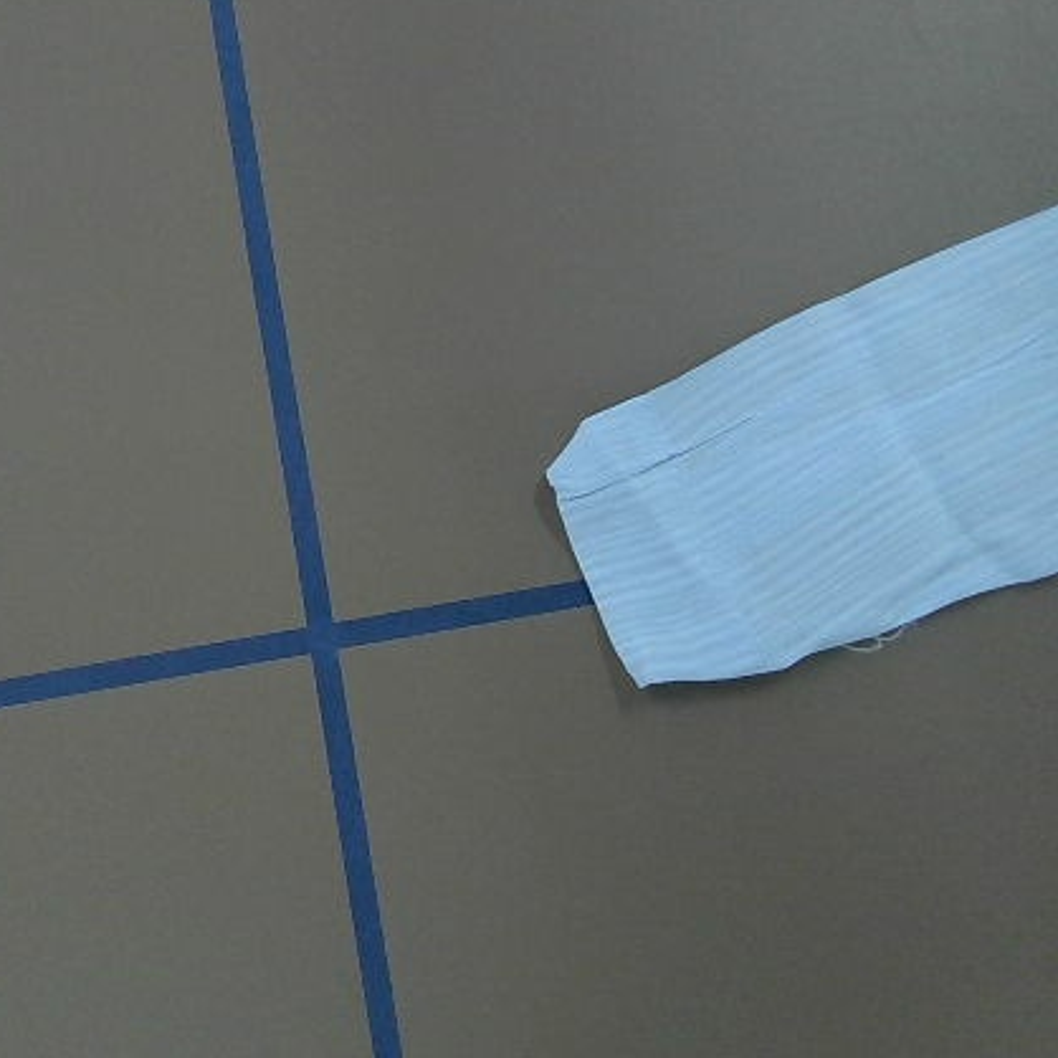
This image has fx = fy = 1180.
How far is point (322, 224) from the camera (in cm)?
47.3
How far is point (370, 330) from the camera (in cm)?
46.4
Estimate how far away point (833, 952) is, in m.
0.42
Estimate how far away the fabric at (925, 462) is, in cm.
44.5
